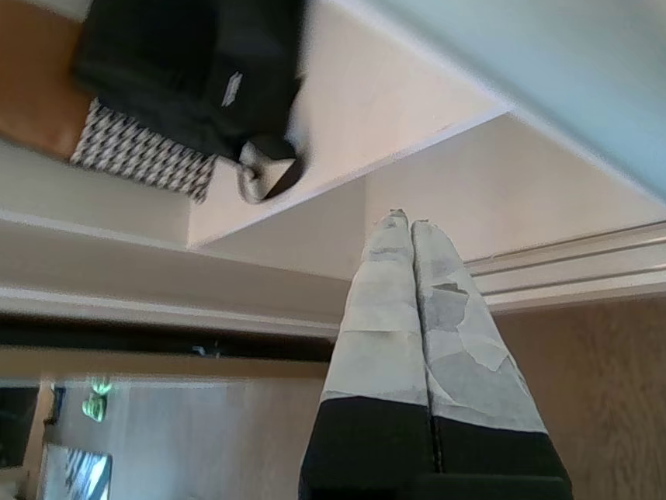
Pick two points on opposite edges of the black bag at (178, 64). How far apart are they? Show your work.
Real size: about 30.5 cm
Edge pixels: (75, 58), (296, 72)
Size in pixels = sqrt((296 - 75)^2 + (72 - 58)^2) = 221 px
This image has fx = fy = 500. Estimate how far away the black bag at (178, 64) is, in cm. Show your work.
Depth = focal length * real size / size in pixels = 500 * 30.5 / 221 = 69.0 cm
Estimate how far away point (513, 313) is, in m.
1.00
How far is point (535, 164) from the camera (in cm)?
93.5
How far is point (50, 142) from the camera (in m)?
0.75
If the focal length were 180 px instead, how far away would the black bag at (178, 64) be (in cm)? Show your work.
Depth = focal length * real size / size in pixels = 180 * 30.5 / 221 = 24.8 cm
